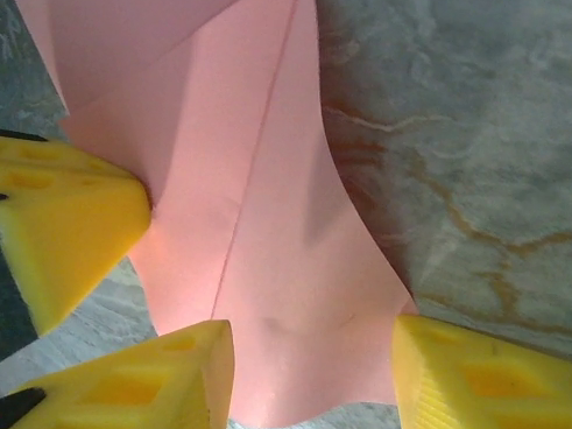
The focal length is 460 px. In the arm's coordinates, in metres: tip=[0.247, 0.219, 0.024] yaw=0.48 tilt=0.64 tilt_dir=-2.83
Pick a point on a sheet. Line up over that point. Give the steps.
Sheet: at (249, 178)
Where the gripper would land: (339, 315)
Gap right in the picture ≈ -0.024 m
Gap up in the picture ≈ 0.028 m
Picture right, in the arm's axes = (cos(yaw), sin(yaw)) = (cos(0.48), sin(0.48)) = (0.887, 0.462)
Picture up, in the arm's axes = (-sin(yaw), cos(yaw)) = (-0.462, 0.887)
Move = gap right × picture right + gap up × picture up = -0.024 × (0.887, 0.462) + 0.028 × (-0.462, 0.887) = (-0.034, 0.014) m
New position = tip + move = (0.247, 0.219) + (-0.034, 0.014) = (0.213, 0.233) m
Distance to move = √((-0.034)² + 0.014²) = 0.037 m
Already lined up (within 0.02 m)? 0.037 ≥ 0.02, so no
